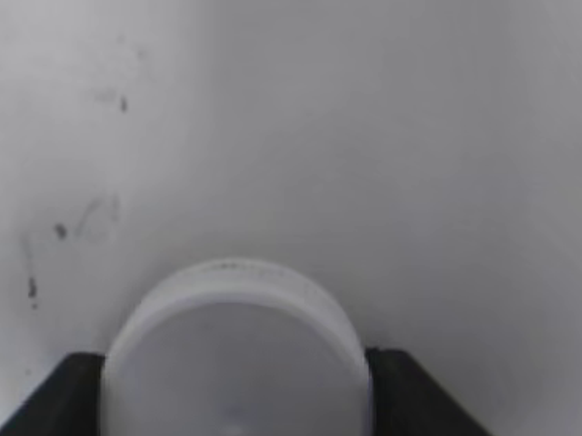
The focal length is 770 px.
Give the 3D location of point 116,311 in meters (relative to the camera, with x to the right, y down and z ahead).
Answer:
(-0.027, 0.015, 0.120)

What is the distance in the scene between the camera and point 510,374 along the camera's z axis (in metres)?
0.122

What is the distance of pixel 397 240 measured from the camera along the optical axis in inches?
4.64

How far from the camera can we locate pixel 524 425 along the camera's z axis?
12.4cm

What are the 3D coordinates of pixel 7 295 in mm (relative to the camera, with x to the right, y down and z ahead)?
(-45, 12, 119)

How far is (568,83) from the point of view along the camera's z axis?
0.371ft

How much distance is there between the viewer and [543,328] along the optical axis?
12.1cm

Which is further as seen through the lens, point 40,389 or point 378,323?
point 378,323

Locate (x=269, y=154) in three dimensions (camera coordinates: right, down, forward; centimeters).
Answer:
(-0.3, -0.9, 11.5)

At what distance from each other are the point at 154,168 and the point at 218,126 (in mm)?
12

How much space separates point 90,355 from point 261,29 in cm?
5.4

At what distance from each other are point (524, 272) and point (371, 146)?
0.099 feet

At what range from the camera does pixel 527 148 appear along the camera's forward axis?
0.115 meters

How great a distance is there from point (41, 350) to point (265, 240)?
0.133 ft

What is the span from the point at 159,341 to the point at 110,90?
38 millimetres

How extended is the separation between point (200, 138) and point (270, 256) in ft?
0.069

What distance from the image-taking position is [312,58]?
112 millimetres

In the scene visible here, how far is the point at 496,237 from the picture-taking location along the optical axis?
0.118 m

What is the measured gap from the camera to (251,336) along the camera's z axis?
0.336 feet
